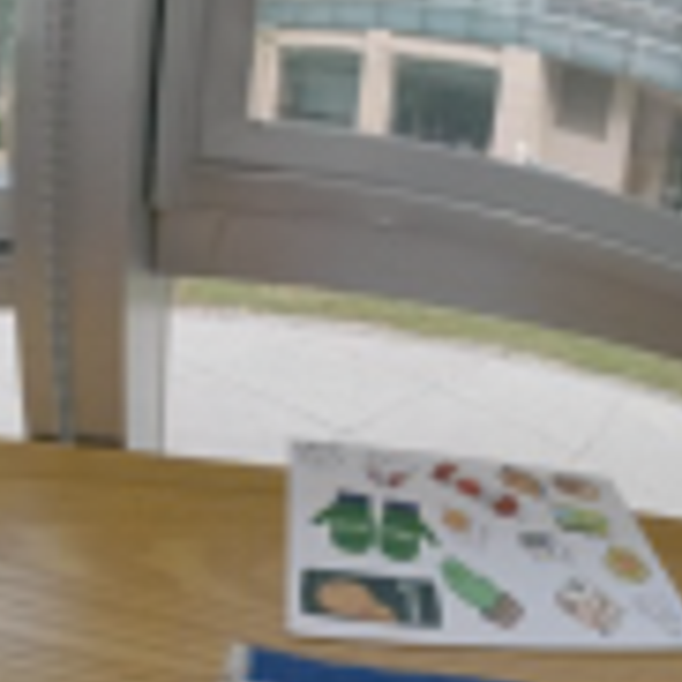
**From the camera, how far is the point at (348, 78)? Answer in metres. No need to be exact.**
0.39 metres

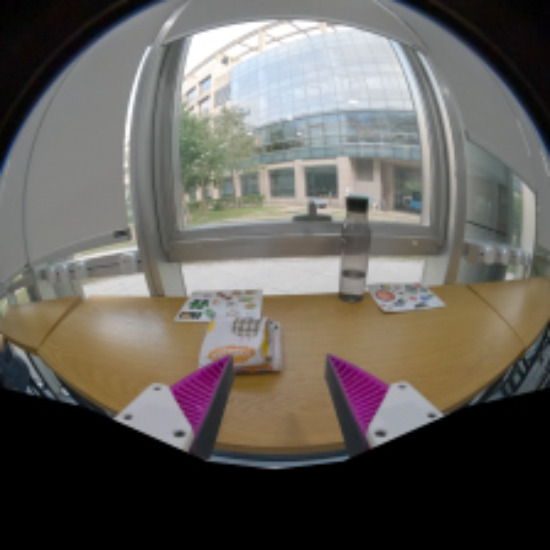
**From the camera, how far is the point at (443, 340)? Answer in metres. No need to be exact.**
0.33 metres

